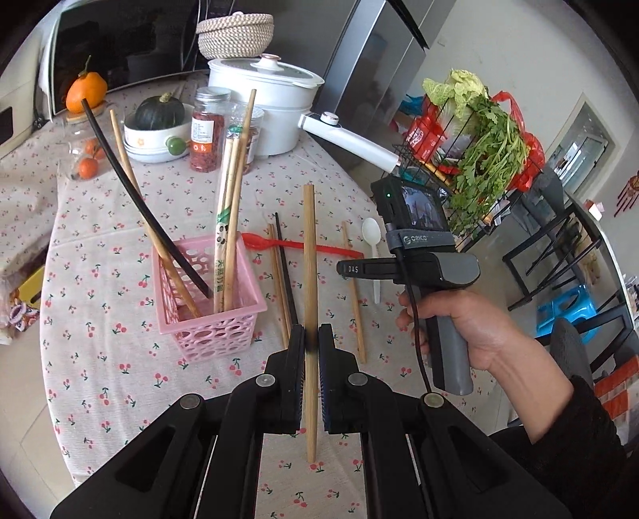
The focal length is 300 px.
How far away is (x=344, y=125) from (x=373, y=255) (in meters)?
0.561

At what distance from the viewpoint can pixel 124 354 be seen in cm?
19.0

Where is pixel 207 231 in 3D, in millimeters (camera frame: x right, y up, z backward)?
(-145, 53, -317)

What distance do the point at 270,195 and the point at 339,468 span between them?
403mm

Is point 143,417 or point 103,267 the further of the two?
point 103,267

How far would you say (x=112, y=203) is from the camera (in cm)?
27.9

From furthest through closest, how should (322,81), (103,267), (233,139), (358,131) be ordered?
1. (358,131)
2. (322,81)
3. (103,267)
4. (233,139)

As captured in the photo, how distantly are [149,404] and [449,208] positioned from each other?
62.0 cm

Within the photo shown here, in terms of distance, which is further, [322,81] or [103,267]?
[322,81]

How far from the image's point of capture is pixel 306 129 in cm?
43.3

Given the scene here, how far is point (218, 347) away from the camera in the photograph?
209mm

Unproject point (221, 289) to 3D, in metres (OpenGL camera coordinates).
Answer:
(-0.081, -0.018, -0.209)

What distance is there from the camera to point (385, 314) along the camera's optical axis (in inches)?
12.86

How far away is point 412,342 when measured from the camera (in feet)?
1.005

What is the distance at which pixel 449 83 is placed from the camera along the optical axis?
0.336 metres

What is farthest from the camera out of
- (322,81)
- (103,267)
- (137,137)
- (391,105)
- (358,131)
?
(391,105)

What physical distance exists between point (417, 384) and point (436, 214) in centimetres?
21.0

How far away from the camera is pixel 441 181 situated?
47.4cm

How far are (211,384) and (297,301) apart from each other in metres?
0.142

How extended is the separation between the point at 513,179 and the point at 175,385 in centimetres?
59.6

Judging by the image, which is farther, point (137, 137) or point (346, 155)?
point (346, 155)

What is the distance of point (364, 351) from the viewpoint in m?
0.283

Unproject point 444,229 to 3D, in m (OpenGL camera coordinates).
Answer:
(0.145, 0.044, -0.239)
